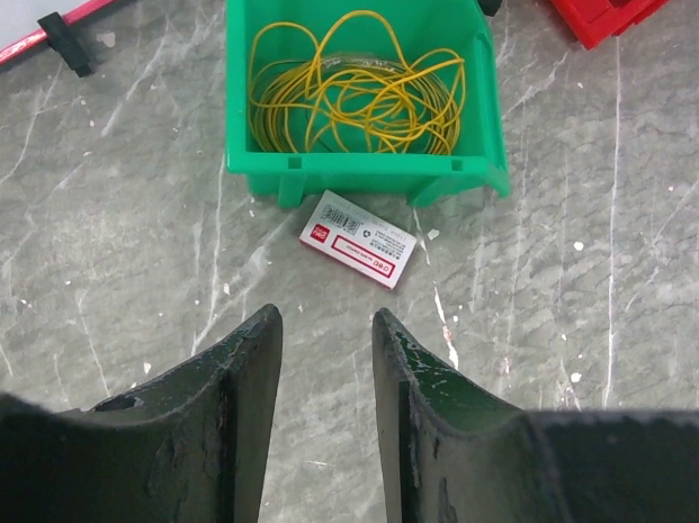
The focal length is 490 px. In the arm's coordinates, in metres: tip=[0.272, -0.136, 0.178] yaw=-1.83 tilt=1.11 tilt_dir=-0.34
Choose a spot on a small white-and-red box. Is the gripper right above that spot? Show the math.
Small white-and-red box: at (346, 231)
Spot straight below the gripper: (292, 337)
Offset right in the image: about 0.031 m
Offset up in the image: about 0.067 m
Image right, in the arm's axes = (cos(yaw), sin(yaw)) = (cos(-1.83), sin(-1.83)) = (-0.256, -0.967)
Image up, in the arm's axes = (-sin(yaw), cos(yaw)) = (0.967, -0.256)
Move = offset right * image right + offset up * image up = 0.031 * (-0.256, -0.967) + 0.067 * (0.967, -0.256) = (0.057, -0.047) m
New position = tip + move = (0.272, -0.136) + (0.057, -0.047) = (0.329, -0.183) m
Distance to move = sqrt(0.057^2 + (-0.047)^2) = 0.074 m
Lined up (within 0.02 m)? 0.074 >= 0.02, so no
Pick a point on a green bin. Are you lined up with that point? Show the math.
Green bin: at (432, 14)
Spot straight below the gripper: (292, 337)
Offset right in the image: about 0.076 m
Offset up in the image: about 0.198 m
Image right, in the arm's axes = (cos(yaw), sin(yaw)) = (cos(-1.83), sin(-1.83)) = (-0.256, -0.967)
Image up, in the arm's axes = (-sin(yaw), cos(yaw)) = (0.967, -0.256)
Move = offset right * image right + offset up * image up = 0.076 * (-0.256, -0.967) + 0.198 * (0.967, -0.256) = (0.172, -0.124) m
New position = tip + move = (0.272, -0.136) + (0.172, -0.124) = (0.444, -0.260) m
Distance to move = sqrt(0.172^2 + (-0.124)^2) = 0.212 m
Lined up (within 0.02 m)? 0.212 >= 0.02, so no
